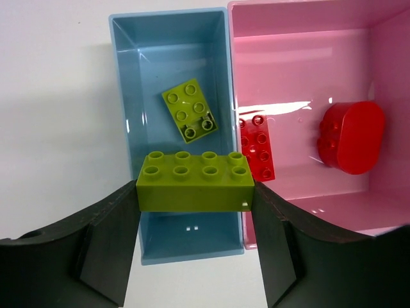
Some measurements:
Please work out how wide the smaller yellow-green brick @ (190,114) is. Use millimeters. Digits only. 31
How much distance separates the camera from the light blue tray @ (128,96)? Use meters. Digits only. 0.177
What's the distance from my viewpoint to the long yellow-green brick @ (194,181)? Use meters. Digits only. 0.134
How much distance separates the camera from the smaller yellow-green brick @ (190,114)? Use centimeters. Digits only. 21.3
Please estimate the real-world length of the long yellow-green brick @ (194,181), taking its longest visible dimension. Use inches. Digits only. 2.5
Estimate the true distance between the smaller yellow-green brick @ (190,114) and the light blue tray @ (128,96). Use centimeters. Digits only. 5.6
